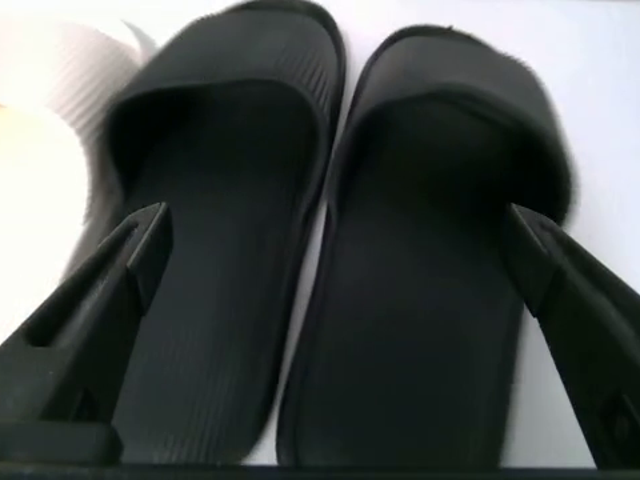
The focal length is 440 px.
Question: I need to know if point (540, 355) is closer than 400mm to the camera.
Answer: yes

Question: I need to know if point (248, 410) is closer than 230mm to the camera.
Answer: yes

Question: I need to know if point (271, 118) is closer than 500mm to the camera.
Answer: yes

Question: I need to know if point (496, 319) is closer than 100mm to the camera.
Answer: no

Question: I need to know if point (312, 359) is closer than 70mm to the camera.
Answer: no

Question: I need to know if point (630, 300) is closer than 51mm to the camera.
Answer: no

